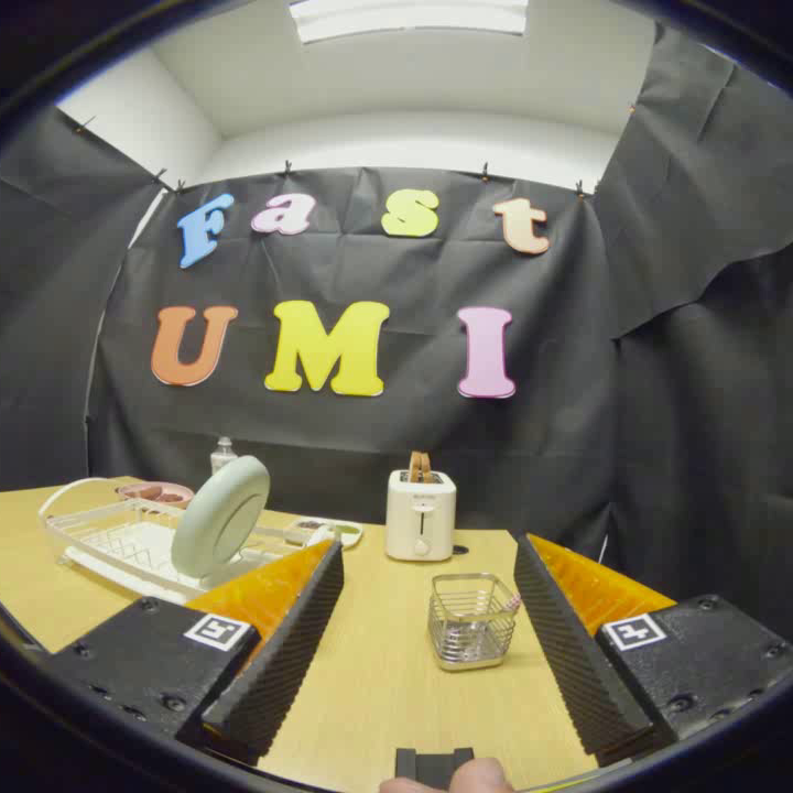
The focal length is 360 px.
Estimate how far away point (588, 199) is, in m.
1.061
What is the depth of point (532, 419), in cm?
101.2
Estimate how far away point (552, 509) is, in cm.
96.7
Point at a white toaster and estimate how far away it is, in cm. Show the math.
Pixel: (421, 502)
Opposite edges: (387, 514), (454, 517)
Size in the image = √((454 - 387)² + (517 - 514)²) = 67 px
Real size ≈ 12.0 cm
Depth = focal length × real size / size in the image = 360 × 12.0 / 67 = 64.5 cm
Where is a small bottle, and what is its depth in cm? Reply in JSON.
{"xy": [220, 453], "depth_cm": 67.2}
